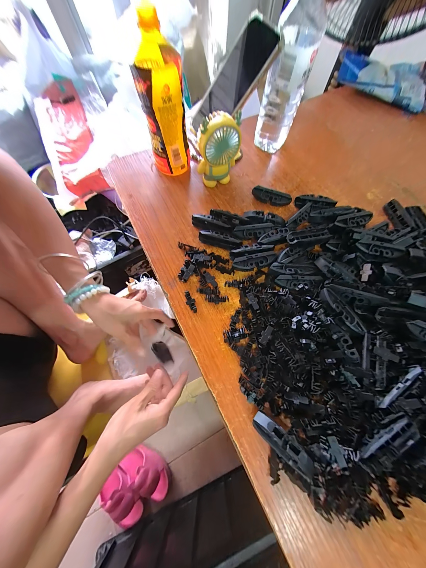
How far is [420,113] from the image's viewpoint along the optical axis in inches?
18.56

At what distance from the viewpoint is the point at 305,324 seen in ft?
0.797

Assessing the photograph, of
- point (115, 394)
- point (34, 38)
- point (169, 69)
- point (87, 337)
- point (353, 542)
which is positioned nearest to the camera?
point (353, 542)

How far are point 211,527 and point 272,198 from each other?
2.562ft

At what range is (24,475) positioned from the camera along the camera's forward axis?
0.176 meters

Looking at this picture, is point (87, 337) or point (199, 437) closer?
point (87, 337)

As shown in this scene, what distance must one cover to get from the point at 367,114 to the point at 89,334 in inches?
33.59

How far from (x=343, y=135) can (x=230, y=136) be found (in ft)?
1.119

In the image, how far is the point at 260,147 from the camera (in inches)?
16.32

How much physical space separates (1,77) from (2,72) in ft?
0.089

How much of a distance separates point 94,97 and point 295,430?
3.685 ft

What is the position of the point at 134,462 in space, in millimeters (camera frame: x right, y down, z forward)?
(-275, 622, 656)

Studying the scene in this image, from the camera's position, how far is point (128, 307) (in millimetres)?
284

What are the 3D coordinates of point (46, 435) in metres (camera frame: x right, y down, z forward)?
(-0.199, 0.181, 0.225)

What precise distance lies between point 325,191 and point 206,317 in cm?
34.7

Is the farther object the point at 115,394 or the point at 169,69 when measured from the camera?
the point at 115,394

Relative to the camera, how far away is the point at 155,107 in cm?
27.9

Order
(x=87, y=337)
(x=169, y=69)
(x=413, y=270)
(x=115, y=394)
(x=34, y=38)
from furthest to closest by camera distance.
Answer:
1. (x=34, y=38)
2. (x=87, y=337)
3. (x=115, y=394)
4. (x=413, y=270)
5. (x=169, y=69)

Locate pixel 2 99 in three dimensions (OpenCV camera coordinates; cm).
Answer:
(-87.8, -76.8, 78.3)

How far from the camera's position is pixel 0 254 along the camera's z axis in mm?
276

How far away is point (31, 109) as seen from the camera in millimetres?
751

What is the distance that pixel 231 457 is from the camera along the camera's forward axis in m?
0.680
